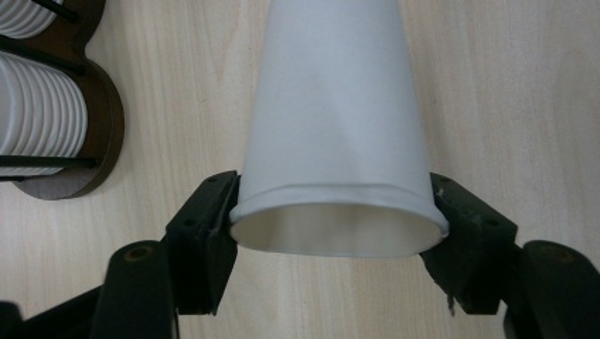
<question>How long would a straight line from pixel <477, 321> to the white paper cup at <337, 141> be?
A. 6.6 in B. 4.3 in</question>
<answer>A</answer>
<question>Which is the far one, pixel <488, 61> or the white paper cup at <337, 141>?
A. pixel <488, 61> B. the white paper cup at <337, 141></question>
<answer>A</answer>
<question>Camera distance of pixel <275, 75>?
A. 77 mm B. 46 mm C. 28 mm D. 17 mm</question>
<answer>A</answer>
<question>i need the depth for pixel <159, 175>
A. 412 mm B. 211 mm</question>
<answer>B</answer>
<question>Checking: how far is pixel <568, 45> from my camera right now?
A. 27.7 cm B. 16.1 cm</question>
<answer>B</answer>
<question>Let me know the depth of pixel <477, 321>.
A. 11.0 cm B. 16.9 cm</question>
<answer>B</answer>
